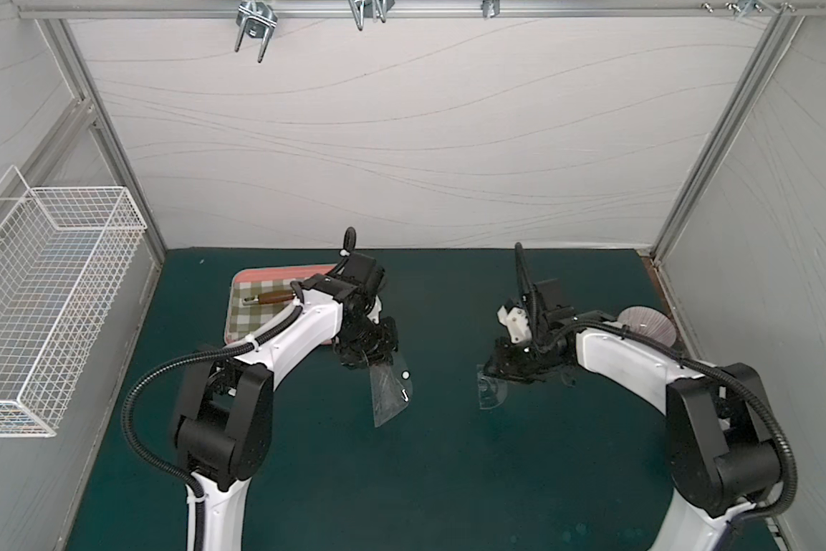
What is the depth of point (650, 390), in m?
0.58
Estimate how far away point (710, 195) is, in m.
1.10
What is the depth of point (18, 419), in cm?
56.3
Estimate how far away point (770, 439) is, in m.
0.52
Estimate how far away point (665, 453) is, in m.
0.55
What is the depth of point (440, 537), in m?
0.84
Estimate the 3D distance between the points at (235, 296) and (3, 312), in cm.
46.7
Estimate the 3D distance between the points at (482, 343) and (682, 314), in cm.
59.5
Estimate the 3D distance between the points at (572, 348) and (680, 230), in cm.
67.1
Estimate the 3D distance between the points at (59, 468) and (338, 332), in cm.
57.6
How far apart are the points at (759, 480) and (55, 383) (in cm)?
75.4
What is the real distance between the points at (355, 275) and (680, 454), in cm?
47.7
